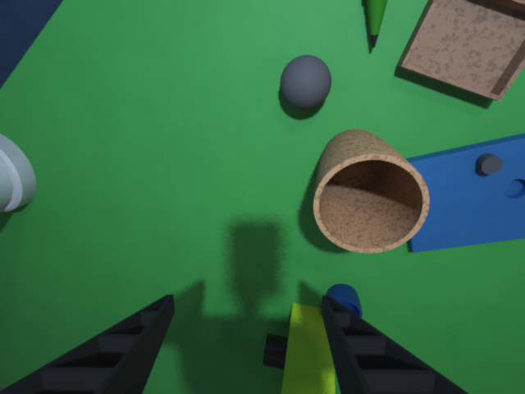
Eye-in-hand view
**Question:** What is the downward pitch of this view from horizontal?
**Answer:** 64°

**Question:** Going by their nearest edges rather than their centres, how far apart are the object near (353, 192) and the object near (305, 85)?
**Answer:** 3 cm

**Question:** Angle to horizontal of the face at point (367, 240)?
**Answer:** 90°

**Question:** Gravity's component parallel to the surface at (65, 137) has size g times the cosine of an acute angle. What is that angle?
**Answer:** 90°

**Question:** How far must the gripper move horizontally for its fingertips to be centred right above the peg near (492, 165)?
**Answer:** 17 cm

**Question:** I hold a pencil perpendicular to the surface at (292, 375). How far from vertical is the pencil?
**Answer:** 90°

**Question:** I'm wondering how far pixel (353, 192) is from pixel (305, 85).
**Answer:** 10 cm

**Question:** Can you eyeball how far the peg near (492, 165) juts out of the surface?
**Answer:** 1 cm

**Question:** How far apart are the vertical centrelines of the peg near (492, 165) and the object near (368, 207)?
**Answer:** 10 cm

